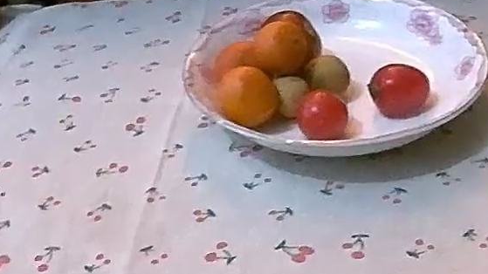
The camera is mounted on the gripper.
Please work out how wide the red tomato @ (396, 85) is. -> 3.4 cm
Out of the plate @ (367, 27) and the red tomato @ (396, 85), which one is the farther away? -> the plate
